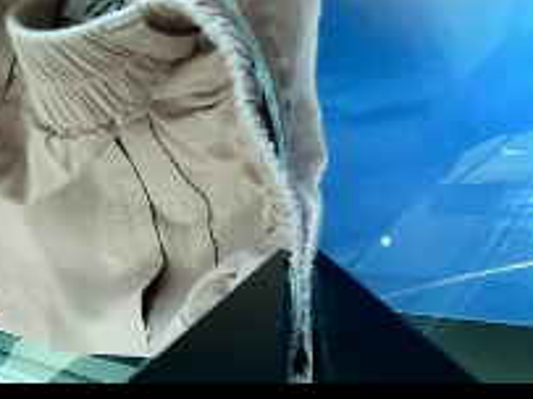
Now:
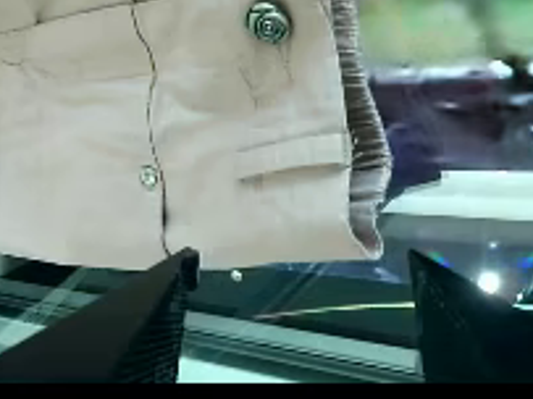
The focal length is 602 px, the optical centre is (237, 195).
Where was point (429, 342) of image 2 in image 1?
on the gripper
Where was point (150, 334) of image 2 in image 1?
on the gripper
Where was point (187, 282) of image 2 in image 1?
on the gripper
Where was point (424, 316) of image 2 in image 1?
on the gripper
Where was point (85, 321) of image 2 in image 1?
on the gripper
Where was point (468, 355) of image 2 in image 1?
on the gripper
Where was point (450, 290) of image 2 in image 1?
on the gripper
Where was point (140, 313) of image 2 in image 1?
on the gripper
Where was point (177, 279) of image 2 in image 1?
on the gripper
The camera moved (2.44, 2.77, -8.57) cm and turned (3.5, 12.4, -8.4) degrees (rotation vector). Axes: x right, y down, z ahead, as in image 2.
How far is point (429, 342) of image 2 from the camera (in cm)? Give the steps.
In image 1: it moves with the camera, so can't triangulate
Depth ≈ 14.4 cm
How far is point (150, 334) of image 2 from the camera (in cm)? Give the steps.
In image 1: it moves with the camera, so can't triangulate
Depth ≈ 12.9 cm
